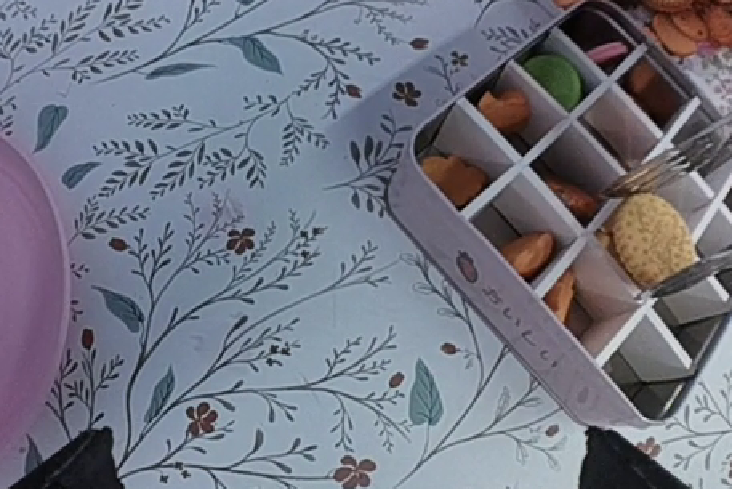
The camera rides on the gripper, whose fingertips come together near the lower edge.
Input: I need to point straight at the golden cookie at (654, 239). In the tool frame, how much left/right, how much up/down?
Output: Move 0.14 m to the right and 0.03 m down.
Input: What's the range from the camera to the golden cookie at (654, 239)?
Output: Close to 0.23 m.
